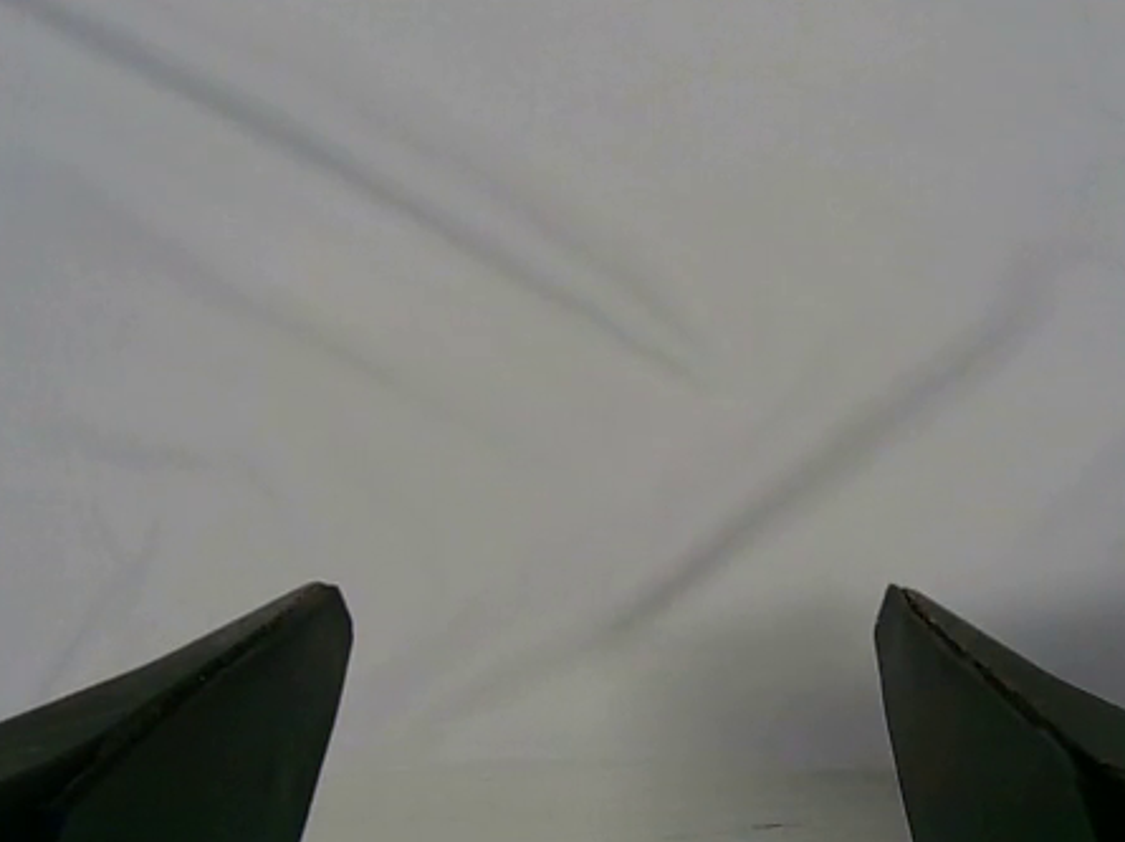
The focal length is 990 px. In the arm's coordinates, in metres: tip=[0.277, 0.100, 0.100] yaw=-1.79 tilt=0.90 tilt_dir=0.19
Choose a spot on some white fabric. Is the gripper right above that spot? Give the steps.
White fabric: pixel (605, 274)
Spot straight below the gripper: (797, 547)
Offset right in the picture ≈ -0.049 m
Offset up in the picture ≈ 0.064 m
Picture right, in the arm's axes = (cos(yaw), sin(yaw)) = (cos(-1.79), sin(-1.79)) = (-0.217, -0.976)
Picture up, in the arm's axes = (-sin(yaw), cos(yaw)) = (0.976, -0.217)
Move = offset right × picture right + offset up × picture up = -0.049 × (-0.217, -0.976) + 0.064 × (0.976, -0.217) = (0.073, 0.034) m
Goal = tip + move = (0.277, 0.100) + (0.073, 0.034) = (0.350, 0.134) m
Length of the move = √(0.073² + 0.034²) = 0.081 m
Lined up (within 0.02 m)? 0.081 ≥ 0.02, so no
